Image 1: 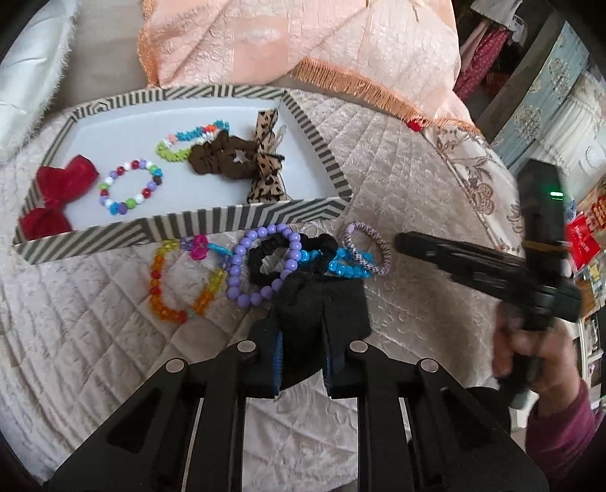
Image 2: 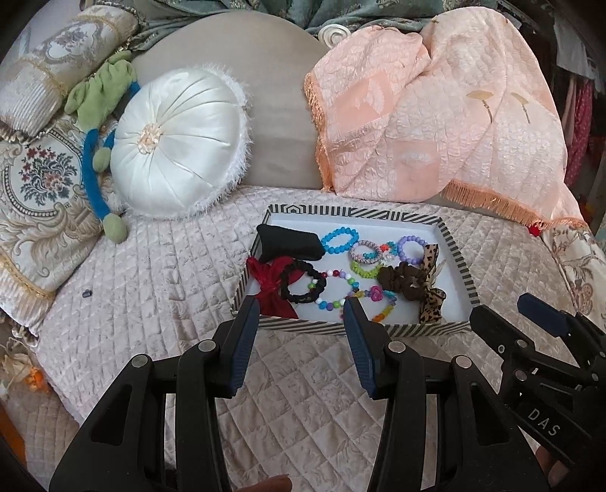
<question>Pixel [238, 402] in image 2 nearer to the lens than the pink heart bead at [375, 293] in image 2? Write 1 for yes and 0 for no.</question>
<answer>1</answer>
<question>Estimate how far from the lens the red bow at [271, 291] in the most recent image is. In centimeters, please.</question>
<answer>Roughly 29.6 cm.</answer>
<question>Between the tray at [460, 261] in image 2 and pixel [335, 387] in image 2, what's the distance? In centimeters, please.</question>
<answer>It's about 27.1 cm.</answer>
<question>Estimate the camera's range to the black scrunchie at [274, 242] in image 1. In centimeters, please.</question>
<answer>Approximately 18.9 cm.</answer>
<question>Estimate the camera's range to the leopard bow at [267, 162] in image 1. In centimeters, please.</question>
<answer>17.8 cm from the camera.</answer>
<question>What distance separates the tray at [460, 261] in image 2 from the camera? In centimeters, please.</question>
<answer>Maybe 31.1 cm.</answer>
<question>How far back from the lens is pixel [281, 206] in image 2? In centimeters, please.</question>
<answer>Looks like 42.0 cm.</answer>
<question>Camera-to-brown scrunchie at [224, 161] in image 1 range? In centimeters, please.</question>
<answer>The depth is 20.4 cm.</answer>
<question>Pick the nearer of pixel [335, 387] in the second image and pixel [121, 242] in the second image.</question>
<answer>Pixel [335, 387] in the second image.</answer>
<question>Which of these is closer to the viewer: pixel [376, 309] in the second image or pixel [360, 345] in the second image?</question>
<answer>Pixel [360, 345] in the second image is closer.</answer>
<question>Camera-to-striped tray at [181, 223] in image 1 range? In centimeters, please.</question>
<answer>Looks like 15.7 cm.</answer>
